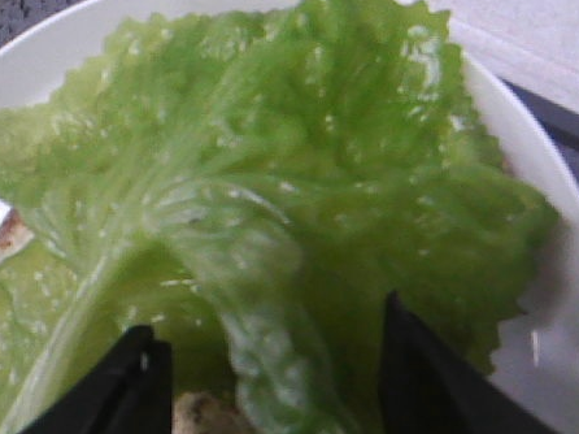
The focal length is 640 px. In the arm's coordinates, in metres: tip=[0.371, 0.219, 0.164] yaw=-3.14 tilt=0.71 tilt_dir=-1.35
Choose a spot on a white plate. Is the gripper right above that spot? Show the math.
White plate: pixel (558, 360)
Going straight down, the gripper lands at: (276, 368)
Gap right in the image ≈ 0.055 m
Gap up in the image ≈ 0.002 m
Image right, in the arm's axes = (cos(yaw), sin(yaw)) = (cos(-3.14), sin(-3.14)) = (-1.000, -0.002)
Image up, in the arm's axes = (-sin(yaw), cos(yaw)) = (0.002, -1.000)
Move = gap right * image right + gap up * image up = 0.055 * (-1.000, -0.002) + 0.002 * (0.002, -1.000) = (-0.055, -0.002) m
Target = tip + move = (0.371, 0.219) + (-0.055, -0.002) = (0.316, 0.217) m
Length of the move = sqrt((-0.055)^2 + (-0.002)^2) = 0.055 m
Lined up (within 0.02 m)? 0.055 >= 0.02, so no
